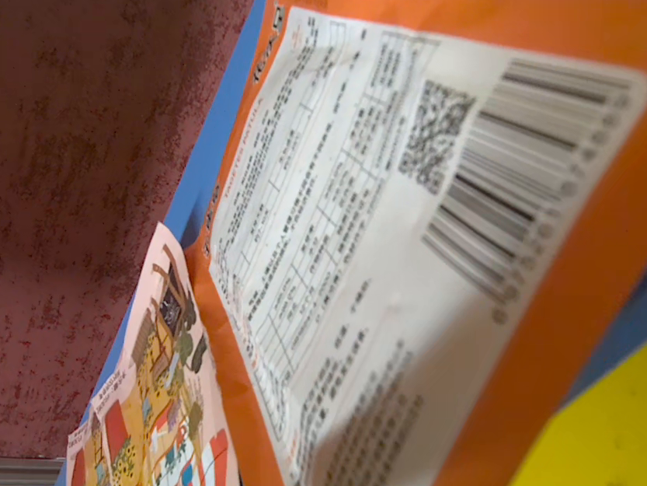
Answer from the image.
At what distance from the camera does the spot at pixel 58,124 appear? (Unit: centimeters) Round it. 42
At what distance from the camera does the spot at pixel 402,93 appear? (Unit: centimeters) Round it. 10
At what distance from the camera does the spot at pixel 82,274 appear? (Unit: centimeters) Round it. 54
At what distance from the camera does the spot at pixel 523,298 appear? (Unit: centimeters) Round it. 7
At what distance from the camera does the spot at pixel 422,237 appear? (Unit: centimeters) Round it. 9
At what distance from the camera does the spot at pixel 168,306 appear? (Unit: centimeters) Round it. 22
